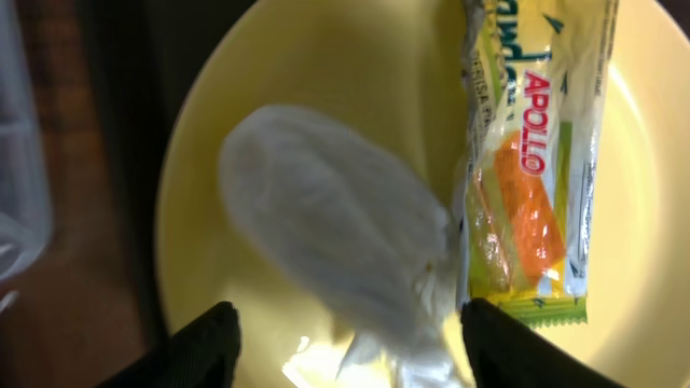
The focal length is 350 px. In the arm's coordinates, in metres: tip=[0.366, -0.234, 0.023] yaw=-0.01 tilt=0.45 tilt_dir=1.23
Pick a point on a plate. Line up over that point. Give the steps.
Plate: pixel (353, 58)
Going straight down, the gripper lands at: (342, 313)
Gap right in the picture: about 0.005 m
Gap up in the picture: about 0.078 m
Picture right, in the arm's axes = (cos(yaw), sin(yaw)) = (cos(-0.01), sin(-0.01)) = (1.000, -0.010)
Picture up, in the arm's axes = (-sin(yaw), cos(yaw)) = (0.010, 1.000)
Move = gap right * picture right + gap up * picture up = 0.005 * (1.000, -0.010) + 0.078 * (0.010, 1.000) = (0.006, 0.078) m
Goal = tip + move = (0.366, -0.234) + (0.006, 0.078) = (0.372, -0.156) m
Length of the move = sqrt(0.006^2 + 0.078^2) = 0.078 m
Lined up before the move (within 0.02 m)? 0.078 >= 0.02, so no
